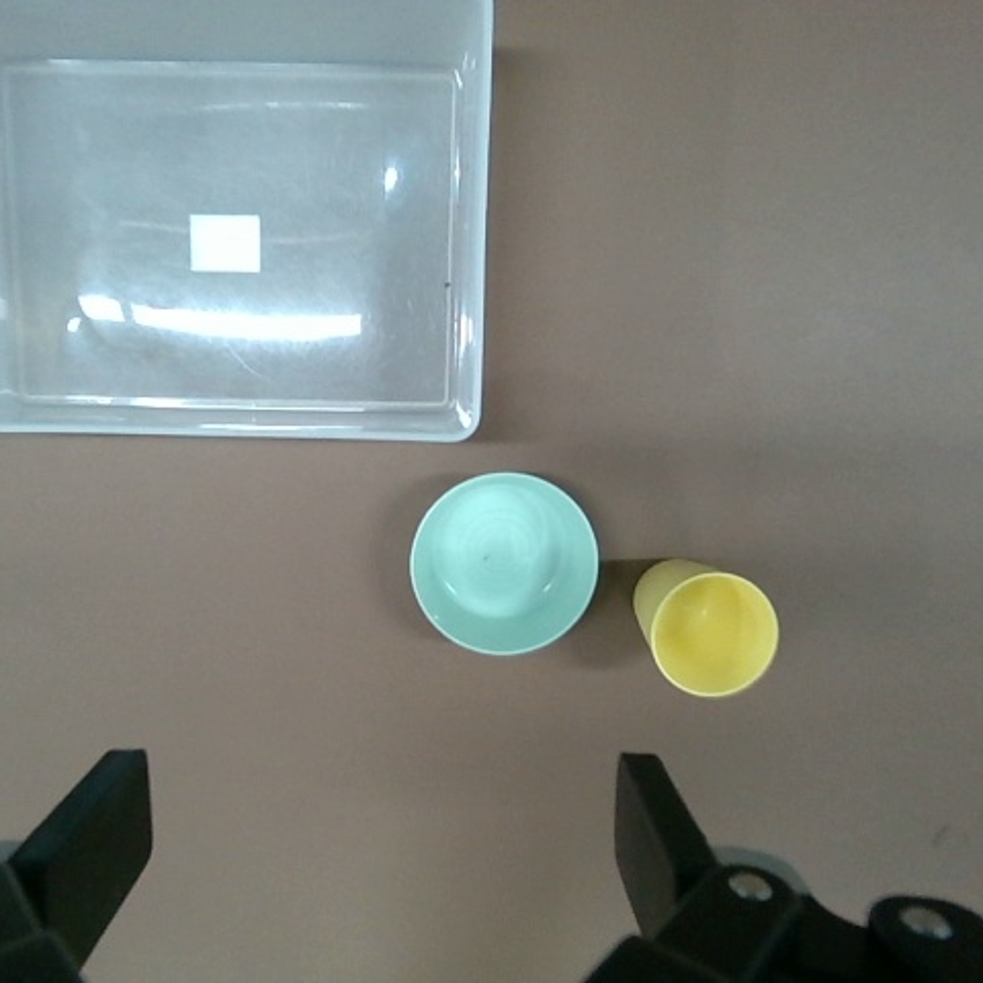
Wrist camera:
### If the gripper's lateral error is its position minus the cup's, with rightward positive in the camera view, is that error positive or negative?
negative

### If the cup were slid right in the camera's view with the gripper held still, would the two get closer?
no

